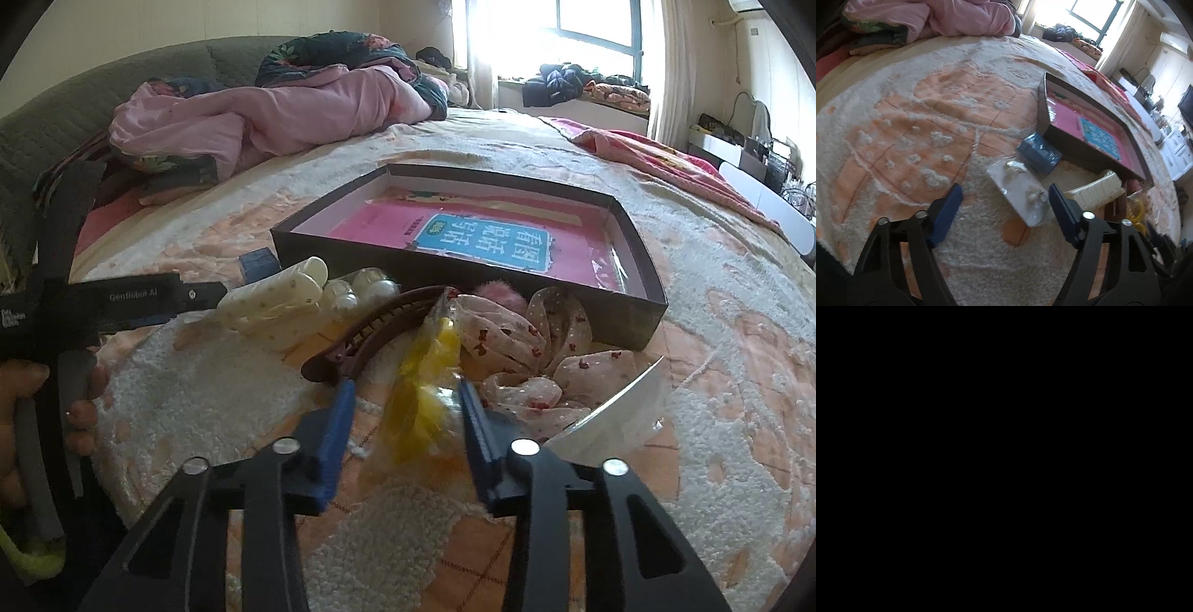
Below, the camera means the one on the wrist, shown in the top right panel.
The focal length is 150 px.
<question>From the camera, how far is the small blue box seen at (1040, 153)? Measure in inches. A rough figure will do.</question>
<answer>around 5 in</answer>
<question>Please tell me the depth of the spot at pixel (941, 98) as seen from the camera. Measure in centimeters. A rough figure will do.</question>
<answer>around 18 cm</answer>
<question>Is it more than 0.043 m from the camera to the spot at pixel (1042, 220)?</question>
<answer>yes</answer>
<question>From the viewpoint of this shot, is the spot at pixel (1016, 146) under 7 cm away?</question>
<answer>no</answer>
